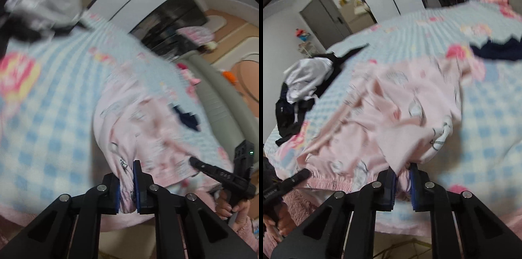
the blue-and-white checked fleece blanket at (501, 123) depth value:
12 cm
distance camera to the spot at pixel (305, 141):
30 cm
the spot at pixel (424, 39) depth (from camera):
37 cm
the spot at pixel (356, 35) distance to camera:
97 cm
the spot at pixel (315, 122) range from camera:
34 cm
spatial distance the spot at pixel (421, 56) to the blue-and-white checked fleece blanket at (501, 123):
28 cm
the spot at pixel (378, 116) vs the spot at pixel (421, 56) nearer:
The spot at pixel (378, 116)
depth reading for the spot at pixel (459, 185):
12 cm
